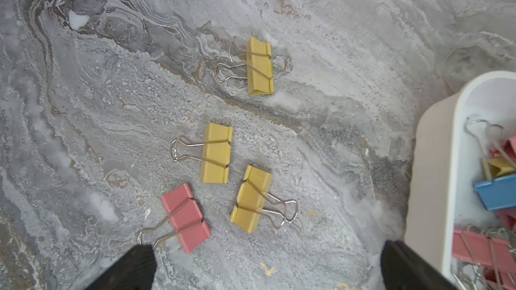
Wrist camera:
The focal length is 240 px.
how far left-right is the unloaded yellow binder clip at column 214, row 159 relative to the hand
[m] left 0.047
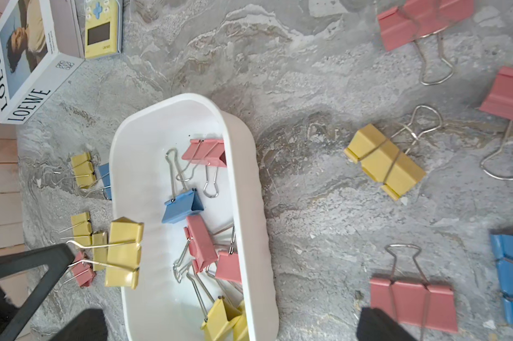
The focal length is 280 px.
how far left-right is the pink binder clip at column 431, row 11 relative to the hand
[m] right 0.126
